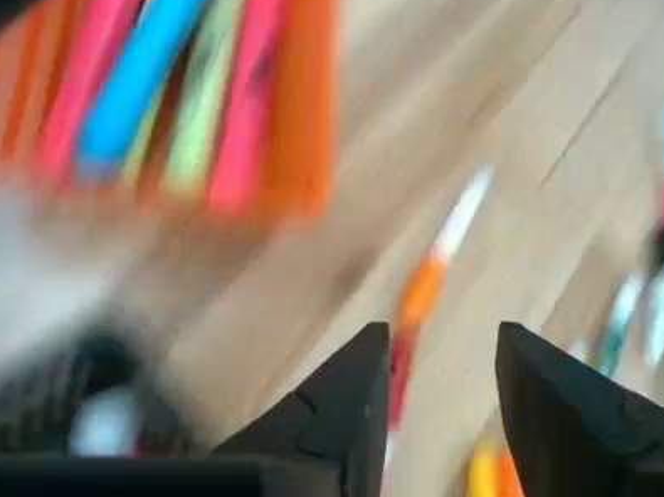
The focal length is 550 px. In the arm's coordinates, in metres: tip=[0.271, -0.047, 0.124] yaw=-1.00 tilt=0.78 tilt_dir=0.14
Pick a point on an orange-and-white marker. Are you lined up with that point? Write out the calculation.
Orange-and-white marker: at (424, 286)
Going straight down, the gripper lands at: (300, 402)
Offset right in the picture ≈ 0.054 m
Offset up in the picture ≈ 0.054 m
Picture right, in the arm's axes = (cos(yaw), sin(yaw)) = (cos(-1.00), sin(-1.00)) = (0.540, -0.841)
Picture up, in the arm's axes = (-sin(yaw), cos(yaw)) = (0.841, 0.540)
Move = offset right * picture right + offset up * picture up = 0.054 * (0.540, -0.841) + 0.054 * (0.841, 0.540) = (0.075, -0.016) m
Goal = tip + move = (0.271, -0.047) + (0.075, -0.016) = (0.346, -0.063) m
Length of the move = sqrt(0.075^2 + (-0.016)^2) = 0.077 m
Lined up (within 0.02 m)? 0.077 >= 0.02, so no
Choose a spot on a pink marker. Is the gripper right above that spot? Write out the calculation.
Pink marker: at (100, 57)
Going straight down, the gripper lands at: (300, 402)
Offset right in the picture ≈ -0.093 m
Offset up in the picture ≈ 0.125 m
Picture right, in the arm's axes = (cos(yaw), sin(yaw)) = (cos(-1.00), sin(-1.00)) = (0.540, -0.841)
Picture up, in the arm's axes = (-sin(yaw), cos(yaw)) = (0.841, 0.540)
Move = offset right * picture right + offset up * picture up = -0.093 * (0.540, -0.841) + 0.125 * (0.841, 0.540) = (0.055, 0.146) m
Goal = tip + move = (0.271, -0.047) + (0.055, 0.146) = (0.326, 0.099) m
Length of the move = sqrt(0.055^2 + 0.146^2) = 0.156 m
Lined up (within 0.02 m)? 0.156 >= 0.02, so no
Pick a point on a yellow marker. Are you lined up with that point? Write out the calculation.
Yellow marker: at (484, 460)
Going straight down, the gripper lands at: (300, 402)
Offset right in the picture ≈ 0.083 m
Offset up in the picture ≈ -0.024 m
Picture right, in the arm's axes = (cos(yaw), sin(yaw)) = (cos(-1.00), sin(-1.00)) = (0.540, -0.841)
Picture up, in the arm's axes = (-sin(yaw), cos(yaw)) = (0.841, 0.540)
Move = offset right * picture right + offset up * picture up = 0.083 * (0.540, -0.841) + (-0.024) * (0.841, 0.540) = (0.025, -0.083) m
Goal = tip + move = (0.271, -0.047) + (0.025, -0.083) = (0.296, -0.130) m
Length of the move = sqrt(0.025^2 + (-0.083)^2) = 0.087 m
Lined up (within 0.02 m)? 0.087 >= 0.02, so no
